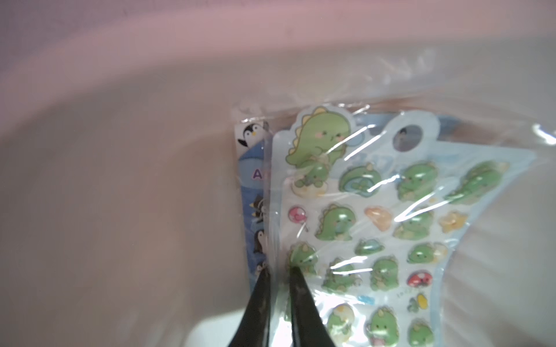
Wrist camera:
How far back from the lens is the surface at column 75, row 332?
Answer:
8.8 centimeters
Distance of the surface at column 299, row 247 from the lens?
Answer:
9.5 centimeters
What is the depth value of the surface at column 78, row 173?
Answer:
7.8 centimeters
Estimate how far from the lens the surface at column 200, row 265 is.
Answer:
9.2 centimeters
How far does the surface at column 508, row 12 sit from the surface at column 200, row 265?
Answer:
19.1 centimeters
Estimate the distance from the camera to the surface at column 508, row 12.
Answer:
9.6 centimeters
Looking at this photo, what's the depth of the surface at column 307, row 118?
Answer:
8.0 centimeters
